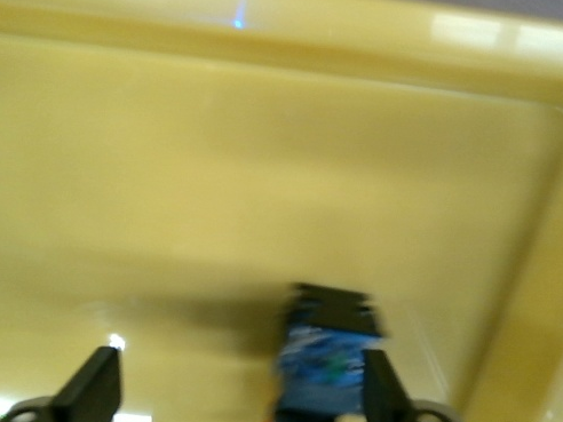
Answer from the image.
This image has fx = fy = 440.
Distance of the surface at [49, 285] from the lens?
~18.0 centimeters

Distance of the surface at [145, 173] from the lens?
~16.3 centimeters

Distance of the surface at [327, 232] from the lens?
~17.7 centimeters

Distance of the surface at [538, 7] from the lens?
~14.7 centimeters

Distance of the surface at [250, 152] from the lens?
~16.2 centimeters

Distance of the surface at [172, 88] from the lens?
~15.1 centimeters

